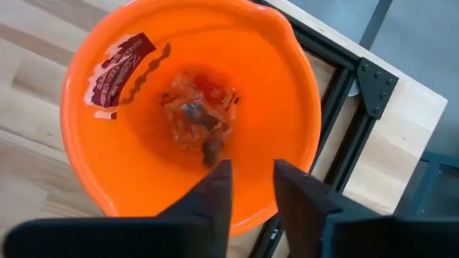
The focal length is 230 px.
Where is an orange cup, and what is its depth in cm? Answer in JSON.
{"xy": [150, 143], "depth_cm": 24.5}
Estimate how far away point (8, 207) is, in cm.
25.7
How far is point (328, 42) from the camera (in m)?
0.286
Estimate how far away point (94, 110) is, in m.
0.157
